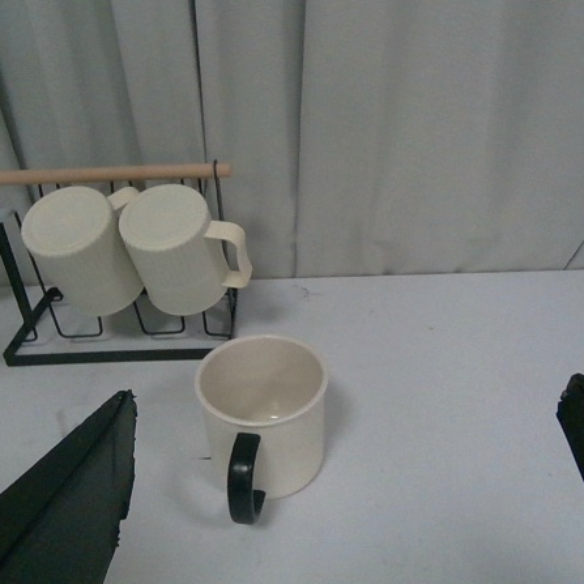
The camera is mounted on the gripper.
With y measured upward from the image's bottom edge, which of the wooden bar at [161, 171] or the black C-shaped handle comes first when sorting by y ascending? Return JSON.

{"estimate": "the black C-shaped handle"}

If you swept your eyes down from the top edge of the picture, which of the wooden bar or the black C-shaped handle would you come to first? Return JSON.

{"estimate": "the wooden bar"}

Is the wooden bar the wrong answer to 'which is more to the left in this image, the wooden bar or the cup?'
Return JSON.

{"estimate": "no"}

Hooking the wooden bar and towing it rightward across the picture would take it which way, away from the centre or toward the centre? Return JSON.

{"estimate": "toward the centre"}

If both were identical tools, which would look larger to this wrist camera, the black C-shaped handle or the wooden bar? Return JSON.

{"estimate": "the black C-shaped handle"}

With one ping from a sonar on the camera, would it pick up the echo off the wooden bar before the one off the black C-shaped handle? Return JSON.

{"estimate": "no"}

